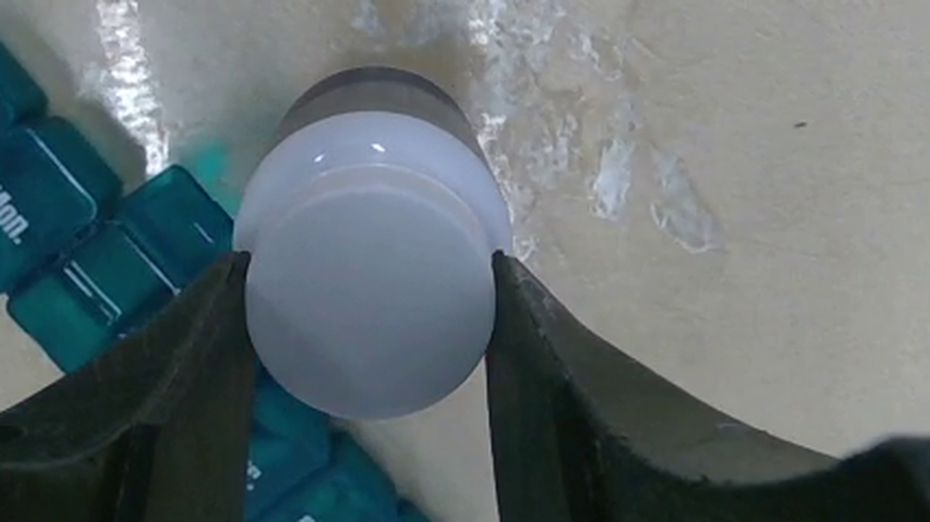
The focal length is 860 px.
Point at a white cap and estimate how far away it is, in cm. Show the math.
Position in the image: (372, 228)
Edge pixels: (373, 112), (373, 418)
Span in pixels = 418 - 112 = 306 px
Actual span ~ 5.0 cm
Depth = focal length * actual span / span in pixels = 860 * 5.0 / 306 = 14.1 cm
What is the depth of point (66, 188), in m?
0.20
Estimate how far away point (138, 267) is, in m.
0.21
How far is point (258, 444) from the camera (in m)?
0.22
